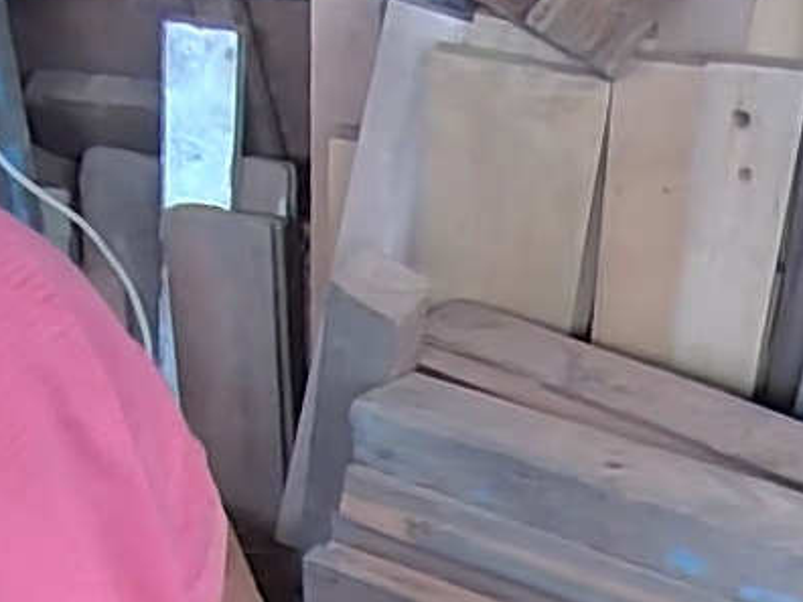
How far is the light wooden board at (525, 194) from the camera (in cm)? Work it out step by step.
Edges: (521, 35), (495, 308)
Physical span ≈ 32.1 cm
Span in pixels = √((521 − 495)² + (308 − 35)²) = 274 px
Focal length ≈ 1150 px
Depth = focal length × physical span ÷ span in pixels = 1150 × 32.1 ÷ 274 = 134.7 cm
